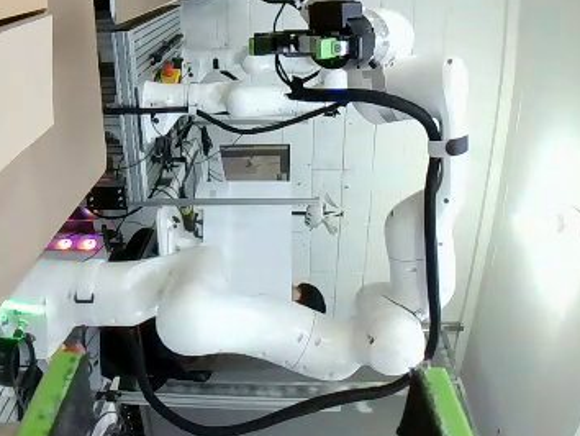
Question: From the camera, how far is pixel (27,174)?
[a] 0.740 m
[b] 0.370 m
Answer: [a] 0.740 m

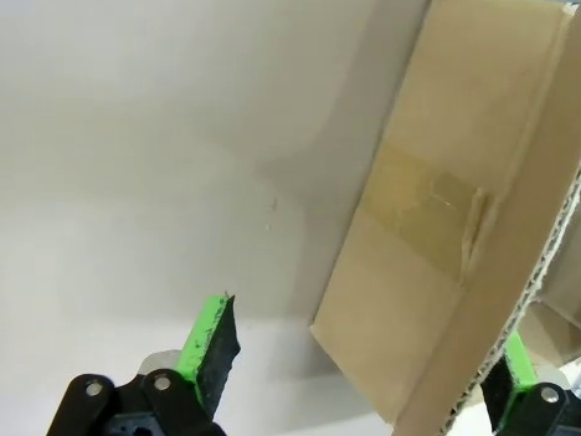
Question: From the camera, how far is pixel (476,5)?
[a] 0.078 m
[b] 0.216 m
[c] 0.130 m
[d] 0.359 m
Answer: [b] 0.216 m

